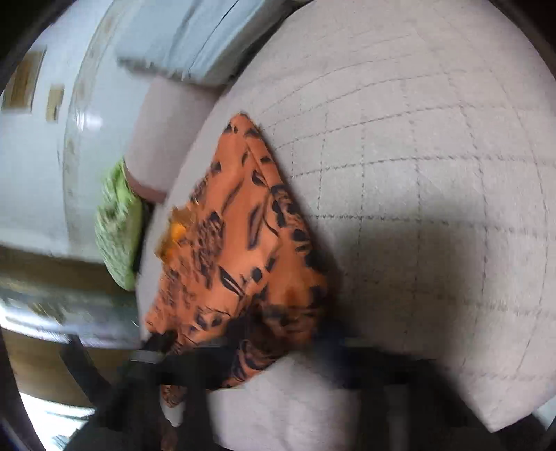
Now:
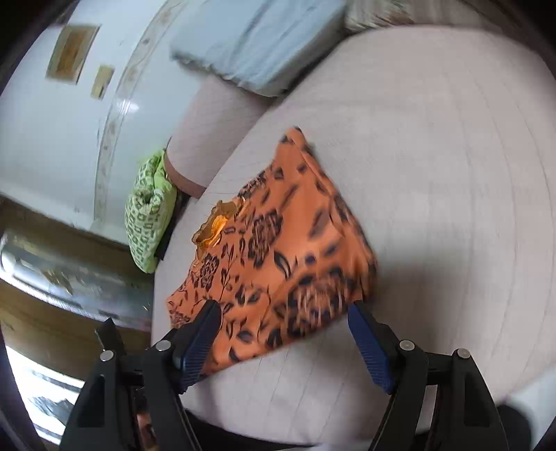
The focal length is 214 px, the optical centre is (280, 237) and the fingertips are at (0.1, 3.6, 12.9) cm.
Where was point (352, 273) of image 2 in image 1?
[297, 293]
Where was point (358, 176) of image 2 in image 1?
[311, 152]
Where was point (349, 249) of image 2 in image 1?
[287, 260]
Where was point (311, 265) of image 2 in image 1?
[258, 279]
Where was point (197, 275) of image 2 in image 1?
[165, 292]
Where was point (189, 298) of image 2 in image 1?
[163, 317]
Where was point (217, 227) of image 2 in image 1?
[178, 237]
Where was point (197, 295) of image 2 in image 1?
[169, 314]
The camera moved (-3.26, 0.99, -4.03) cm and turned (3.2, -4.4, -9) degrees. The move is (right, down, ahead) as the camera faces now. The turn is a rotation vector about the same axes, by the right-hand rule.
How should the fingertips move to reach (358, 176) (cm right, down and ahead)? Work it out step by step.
In image 1: (311, 152)
Lens distortion: too large to triangulate
Depth by eye ~ 19.8 cm
Right of the camera ~ 7.8 cm
Down from the camera ~ -6.1 cm
Offset = (right, down, depth) - fingertips = (7.8, -6.1, 19.8) - (0.1, 3.6, 12.9) = (7.7, -9.7, 6.9) cm
Between the fingers? no
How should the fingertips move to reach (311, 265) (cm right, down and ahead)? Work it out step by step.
In image 1: (258, 279)
Lens distortion: small
Corrected for the turn = (258, 279) rotated by (-3.2, 4.4, 9) degrees = (267, 289)
Shift in x = 267 - 311 = -44 px
Pixels from centre = 267 - 280 = -13 px
Depth = (focal length * move right - pixels from centre * move ahead) / shift = (214 * (-3.26) - (-13) * (-4.03)) / (-44) = (-697.64 - 52.39) / (-44) = -750.03 / (-44) = 17.0 cm
Right of the camera = (x - centre x) * depth / focal length = (311 - 280) * 17.0 / 214 = 2.5 cm
Down from the camera = (y - centre y) * depth / focal length = (265 - 237) * 17.0 / 214 = 2.2 cm
Offset = (right, down, depth) - fingertips = (2.5, 2.2, 17.0) - (0.1, 3.6, 12.9) = (2.4, -1.4, 4.1) cm
Between the fingers? no
